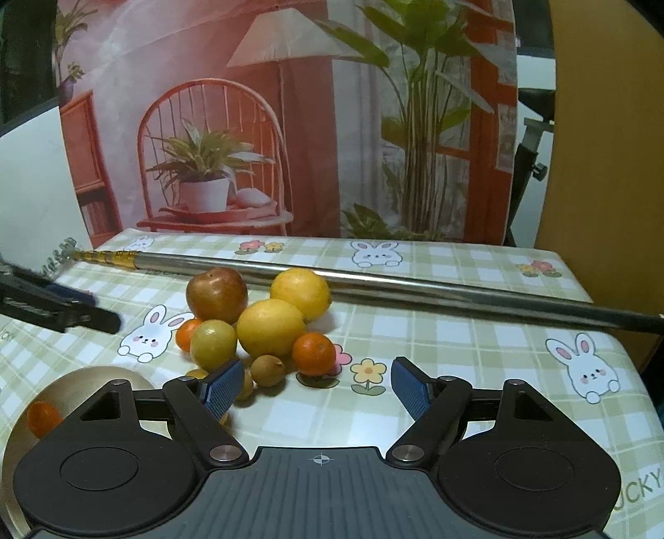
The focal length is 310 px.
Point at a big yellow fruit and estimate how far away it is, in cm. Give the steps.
Location: (270, 324)
Edge pixels: (236, 327), (305, 329)
Size in the image = sqrt((305 - 236)^2 + (329 - 327)^2) = 69 px
Physical size ≈ 6.1 cm
Distance = focal length * physical size / size in the image = 310 * 6.1 / 69 = 27.4 cm
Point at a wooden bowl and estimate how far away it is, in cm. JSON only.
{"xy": [77, 386], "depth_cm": 22.8}
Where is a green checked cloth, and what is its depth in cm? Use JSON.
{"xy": [356, 409], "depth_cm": 23.3}
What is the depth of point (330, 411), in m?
0.233
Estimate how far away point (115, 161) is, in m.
0.674
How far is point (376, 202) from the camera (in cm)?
65.3
